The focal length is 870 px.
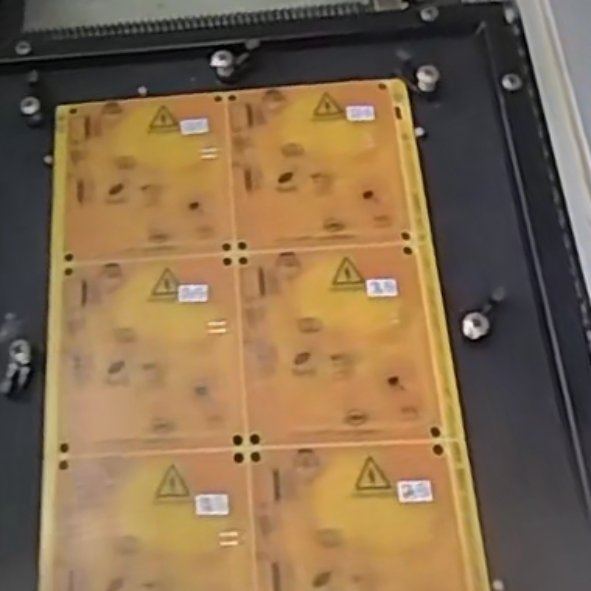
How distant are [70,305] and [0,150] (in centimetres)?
8.0

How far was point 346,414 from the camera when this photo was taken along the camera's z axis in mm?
313

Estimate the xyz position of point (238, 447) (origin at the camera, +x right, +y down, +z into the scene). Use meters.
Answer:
(-0.020, 0.051, 0.309)

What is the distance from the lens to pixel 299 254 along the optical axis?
1.085 ft

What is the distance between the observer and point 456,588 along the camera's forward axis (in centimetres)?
29.9

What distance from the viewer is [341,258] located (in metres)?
0.331

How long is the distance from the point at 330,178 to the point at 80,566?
0.166m

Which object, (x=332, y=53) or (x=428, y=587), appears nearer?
(x=428, y=587)

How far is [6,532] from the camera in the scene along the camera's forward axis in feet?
1.012

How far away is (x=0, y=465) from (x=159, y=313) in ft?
0.265

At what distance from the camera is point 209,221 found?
33.4 cm

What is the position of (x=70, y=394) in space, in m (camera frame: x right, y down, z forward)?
(-0.081, 0.036, 0.312)

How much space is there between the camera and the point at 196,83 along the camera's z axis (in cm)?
35.2

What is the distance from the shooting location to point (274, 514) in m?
0.303

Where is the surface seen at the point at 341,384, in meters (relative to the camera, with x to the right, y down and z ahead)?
(0.015, 0.030, 0.316)

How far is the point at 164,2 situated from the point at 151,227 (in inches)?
8.62

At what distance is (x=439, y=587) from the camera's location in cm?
29.9

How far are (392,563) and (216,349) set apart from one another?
0.294 ft

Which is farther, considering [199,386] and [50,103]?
[50,103]

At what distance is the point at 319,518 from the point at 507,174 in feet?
0.484

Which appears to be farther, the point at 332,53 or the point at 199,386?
the point at 332,53
